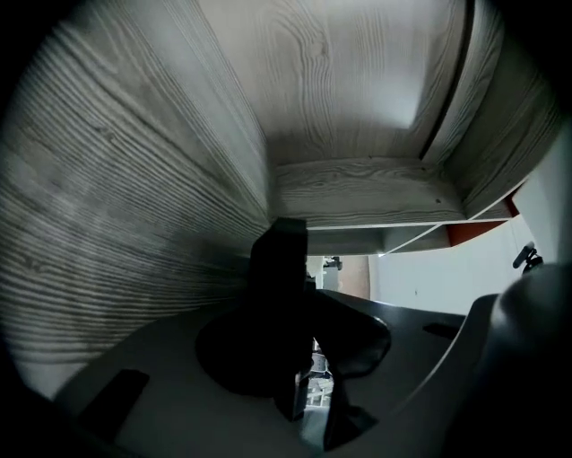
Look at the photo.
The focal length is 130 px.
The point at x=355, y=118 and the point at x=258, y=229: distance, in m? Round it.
About 0.20m, straight-line.
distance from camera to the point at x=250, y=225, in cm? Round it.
Somewhere near 15cm.
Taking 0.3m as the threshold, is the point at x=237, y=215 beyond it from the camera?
no
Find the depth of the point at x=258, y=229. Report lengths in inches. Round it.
Roughly 6in.
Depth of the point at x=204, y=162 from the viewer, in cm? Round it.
It's about 8cm away.
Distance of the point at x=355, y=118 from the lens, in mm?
Close to 140mm.
